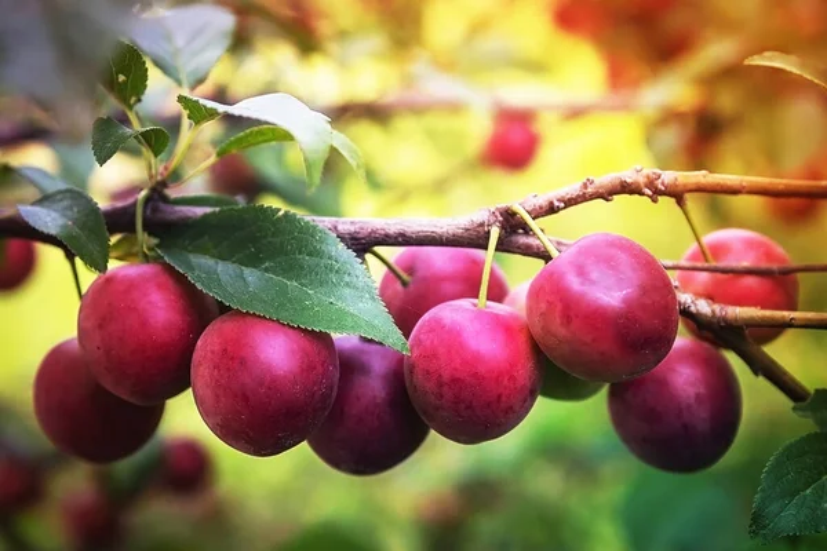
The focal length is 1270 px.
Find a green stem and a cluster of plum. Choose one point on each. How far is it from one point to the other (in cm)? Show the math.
Green stem: at (488, 266), depth: about 26.7 cm
Cluster of plum: at (443, 367), depth: about 26.0 cm
Offset across the image: about 2.3 cm
Depth offset = 26.7 - 26.0 = 0.7 cm
Total distance = sqrt(offset across the image^2 + depth offset^2) = sqrt(2.3^2 + 0.7^2) = 2.4 cm
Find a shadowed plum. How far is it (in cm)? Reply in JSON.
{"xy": [604, 309], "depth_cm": 25.1}
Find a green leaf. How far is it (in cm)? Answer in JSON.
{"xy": [281, 272], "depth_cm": 26.3}
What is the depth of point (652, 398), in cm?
28.7
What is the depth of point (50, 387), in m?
0.30
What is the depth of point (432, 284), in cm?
29.6
